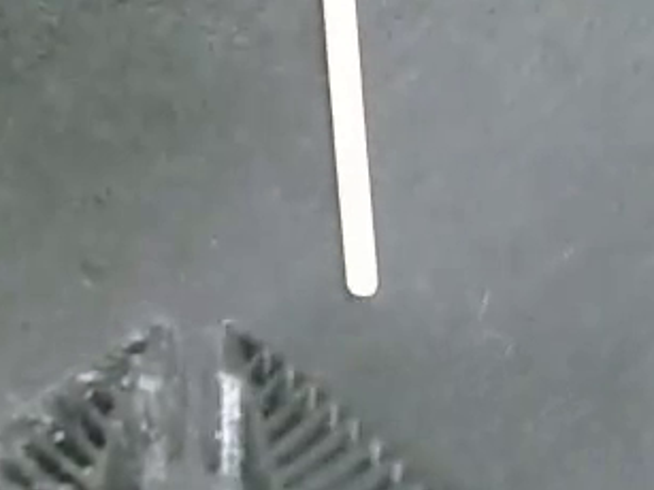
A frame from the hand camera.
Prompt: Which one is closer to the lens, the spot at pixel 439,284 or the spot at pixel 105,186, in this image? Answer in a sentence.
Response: The spot at pixel 105,186 is the nearer one.

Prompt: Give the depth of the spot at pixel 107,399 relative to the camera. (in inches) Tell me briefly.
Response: Estimated at 4.4 in.

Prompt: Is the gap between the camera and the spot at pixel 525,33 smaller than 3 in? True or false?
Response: false

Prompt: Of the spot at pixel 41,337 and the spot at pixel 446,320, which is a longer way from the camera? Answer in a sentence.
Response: That would be the spot at pixel 446,320.

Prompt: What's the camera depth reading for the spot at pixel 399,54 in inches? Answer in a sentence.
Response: That's 8.0 in.

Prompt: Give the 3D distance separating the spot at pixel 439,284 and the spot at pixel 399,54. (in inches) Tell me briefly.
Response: Straight line: 2.0 in.

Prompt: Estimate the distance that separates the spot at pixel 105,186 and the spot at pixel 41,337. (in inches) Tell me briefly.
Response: ~1.3 in

